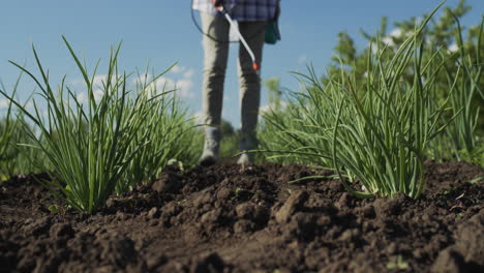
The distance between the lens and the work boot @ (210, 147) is 11.9 feet.
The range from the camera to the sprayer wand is 10.8 feet.
